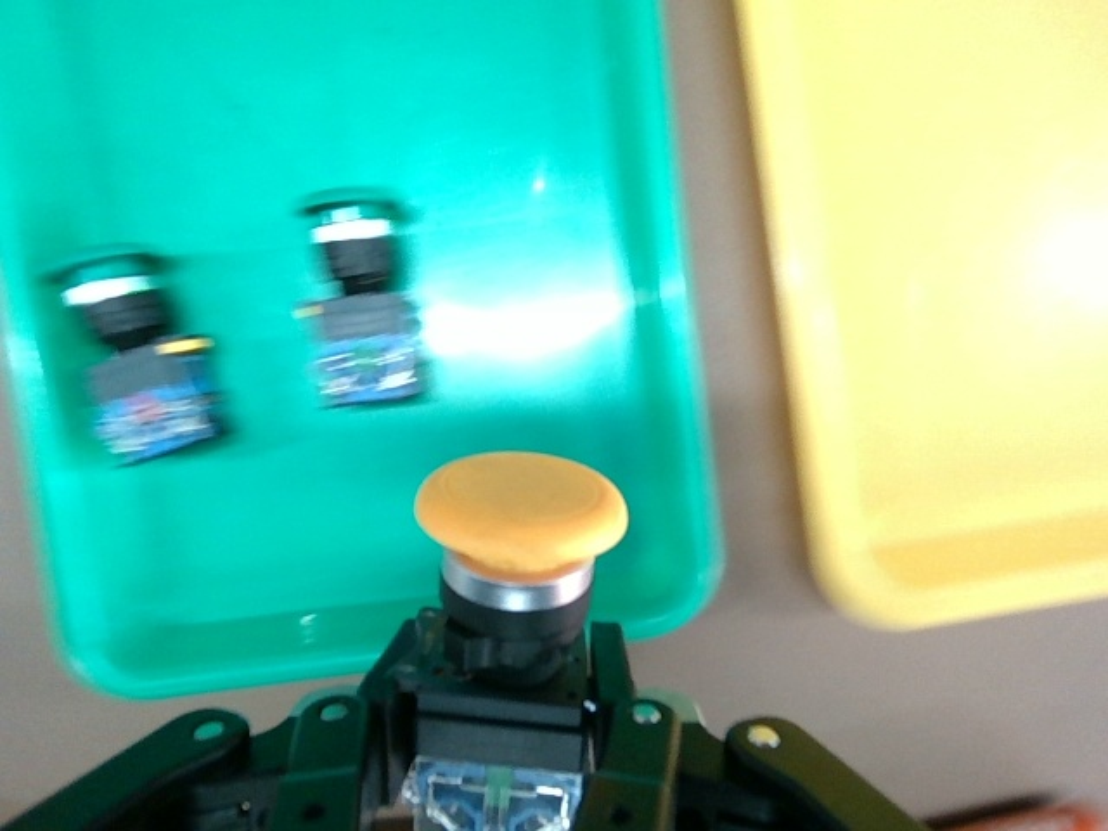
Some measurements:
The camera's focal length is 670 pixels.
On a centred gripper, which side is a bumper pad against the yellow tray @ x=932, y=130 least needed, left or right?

left

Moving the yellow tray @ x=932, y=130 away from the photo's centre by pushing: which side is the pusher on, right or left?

left

